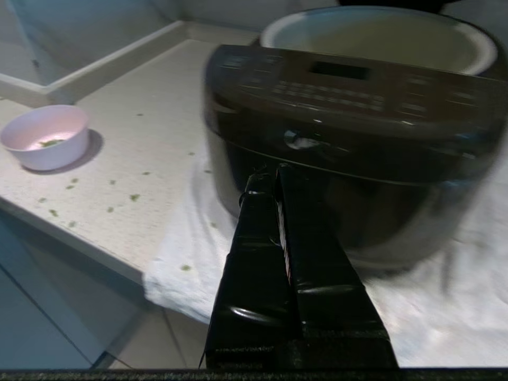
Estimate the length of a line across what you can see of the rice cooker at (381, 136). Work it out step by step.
True size ≈ 22.0 cm
Edge pixels: (205, 101), (495, 160)
Size in the image = √((495 - 205)² + (160 - 101)²) = 296 px
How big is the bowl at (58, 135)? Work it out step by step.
True size ≈ 11.9 cm
Edge pixels: (5, 148), (88, 128)
Size in the image = √((88 - 5)² + (148 - 128)²) = 85 px
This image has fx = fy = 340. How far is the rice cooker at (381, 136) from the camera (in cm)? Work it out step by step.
Distance from the camera = focal length × true size / size in the image = 340 × 22.0 / 296 = 25.3 cm
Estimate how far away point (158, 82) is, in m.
0.686
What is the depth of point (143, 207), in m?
0.436
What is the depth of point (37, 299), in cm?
74.4
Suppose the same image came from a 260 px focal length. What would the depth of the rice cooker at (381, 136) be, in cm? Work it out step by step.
Distance from the camera = focal length × true size / size in the image = 260 × 22.0 / 296 = 19.3 cm
